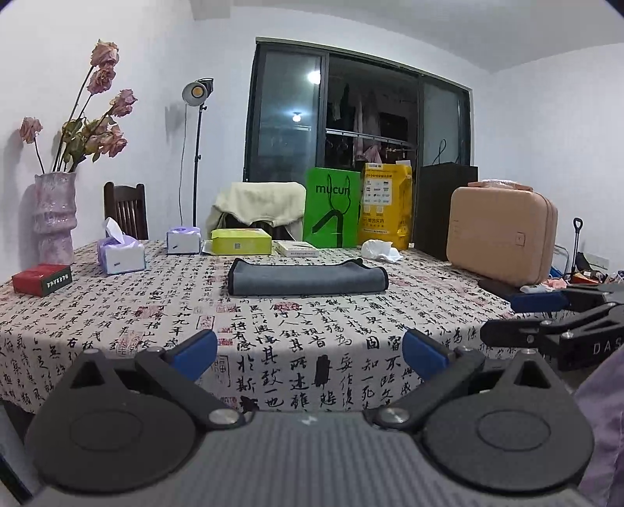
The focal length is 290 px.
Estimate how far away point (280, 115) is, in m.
2.343
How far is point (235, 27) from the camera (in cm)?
190.3
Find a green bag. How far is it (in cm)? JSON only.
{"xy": [331, 212], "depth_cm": 98.9}
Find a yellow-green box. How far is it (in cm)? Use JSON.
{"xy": [241, 241], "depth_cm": 80.8}
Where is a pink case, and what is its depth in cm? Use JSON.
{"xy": [503, 234], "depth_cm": 60.4}
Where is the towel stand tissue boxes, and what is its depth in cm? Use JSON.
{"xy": [121, 255], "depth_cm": 54.2}
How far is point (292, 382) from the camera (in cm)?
33.3
